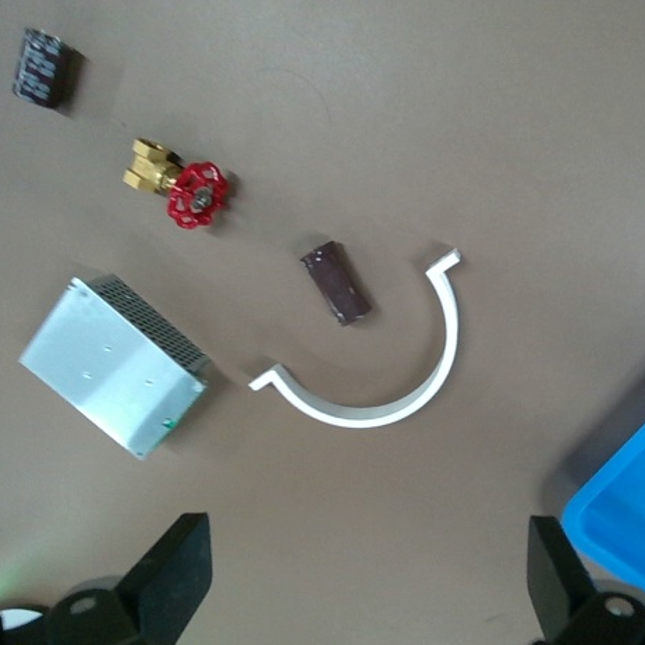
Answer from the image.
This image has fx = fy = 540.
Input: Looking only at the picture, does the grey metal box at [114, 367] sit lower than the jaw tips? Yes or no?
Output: No.
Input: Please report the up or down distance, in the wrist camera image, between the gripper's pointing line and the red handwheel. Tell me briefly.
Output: 15.0 cm up in the tool frame.
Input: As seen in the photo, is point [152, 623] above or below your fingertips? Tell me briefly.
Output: In the photo, point [152, 623] is below the fingertips.
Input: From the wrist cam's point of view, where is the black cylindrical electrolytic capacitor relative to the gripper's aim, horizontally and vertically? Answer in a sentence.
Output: Translate 24.9 cm to the left and 23.5 cm up.
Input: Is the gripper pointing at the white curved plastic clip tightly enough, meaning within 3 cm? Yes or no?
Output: yes
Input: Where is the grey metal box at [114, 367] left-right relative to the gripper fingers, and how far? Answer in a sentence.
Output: It comes to 22.3 cm to the left.
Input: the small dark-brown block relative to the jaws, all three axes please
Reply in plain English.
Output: To get to the small dark-brown block: 4.0 cm to the left, 8.2 cm up and 25.2 cm forward.
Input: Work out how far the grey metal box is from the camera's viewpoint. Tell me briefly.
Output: Roughly 43.3 cm.
